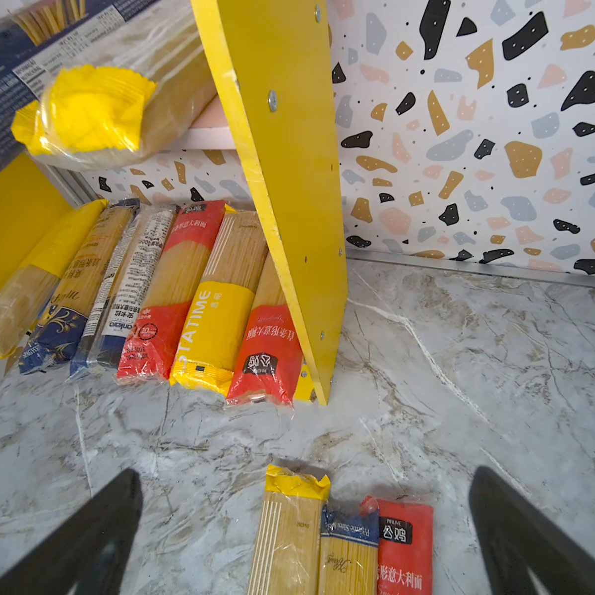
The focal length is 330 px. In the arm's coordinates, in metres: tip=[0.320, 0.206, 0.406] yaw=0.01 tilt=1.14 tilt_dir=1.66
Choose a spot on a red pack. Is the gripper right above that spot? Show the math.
Red pack: pixel (404, 556)
Spot straight below the gripper: (356, 551)
Gap right in the image ~ 0.051 m
Gap up in the image ~ -0.006 m
Image right, in the arm's axes = (cos(yaw), sin(yaw)) = (cos(0.01), sin(0.01)) = (1.000, 0.010)
Image up, in the arm's axes = (-sin(yaw), cos(yaw)) = (-0.010, 1.000)
Move = gap right * image right + gap up * image up = 0.051 * (1.000, 0.010) + (-0.006) * (-0.010, 1.000) = (0.051, -0.005) m
New position = tip + move = (0.320, 0.206) + (0.051, -0.005) = (0.371, 0.201) m
Distance to move = sqrt(0.051**2 + (-0.005)**2) = 0.051 m
Lined up (within 0.02 m)? 0.051 >= 0.02, so no
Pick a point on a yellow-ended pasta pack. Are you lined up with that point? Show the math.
Yellow-ended pasta pack: pixel (295, 494)
Spot straight below the gripper: (356, 551)
Gap right in the image ~ -0.071 m
Gap up in the image ~ 0.056 m
Image right, in the arm's axes = (cos(yaw), sin(yaw)) = (cos(0.01), sin(0.01)) = (1.000, 0.010)
Image up, in the arm's axes = (-sin(yaw), cos(yaw)) = (-0.010, 1.000)
Move = gap right * image right + gap up * image up = -0.071 * (1.000, 0.010) + 0.056 * (-0.010, 1.000) = (-0.072, 0.055) m
New position = tip + move = (0.320, 0.206) + (-0.072, 0.055) = (0.248, 0.261) m
Distance to move = sqrt((-0.072)**2 + 0.055**2) = 0.091 m
Lined up (within 0.02 m)? 0.091 >= 0.02, so no
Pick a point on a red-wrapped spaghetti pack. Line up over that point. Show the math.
Red-wrapped spaghetti pack: pixel (150, 348)
Spot straight below the gripper: (356, 551)
Gap right in the image ~ -0.209 m
Gap up in the image ~ 0.171 m
Image right, in the arm's axes = (cos(yaw), sin(yaw)) = (cos(0.01), sin(0.01)) = (1.000, 0.010)
Image up, in the arm's axes = (-sin(yaw), cos(yaw)) = (-0.010, 1.000)
Move = gap right * image right + gap up * image up = -0.209 * (1.000, 0.010) + 0.171 * (-0.010, 1.000) = (-0.211, 0.169) m
New position = tip + move = (0.320, 0.206) + (-0.211, 0.169) = (0.109, 0.375) m
Distance to move = sqrt((-0.211)**2 + 0.169**2) = 0.270 m
Lined up before the move (within 0.02 m)? 0.270 >= 0.02, so no
